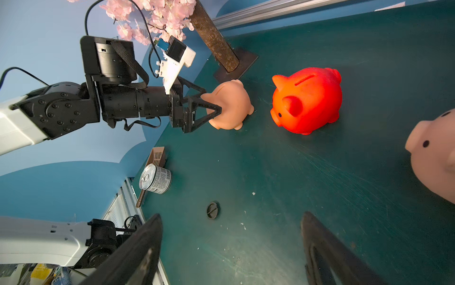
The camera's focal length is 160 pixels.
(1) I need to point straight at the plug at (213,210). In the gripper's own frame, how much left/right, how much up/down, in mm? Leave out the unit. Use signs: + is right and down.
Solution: -33, 223
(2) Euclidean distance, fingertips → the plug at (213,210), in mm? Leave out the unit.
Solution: 301
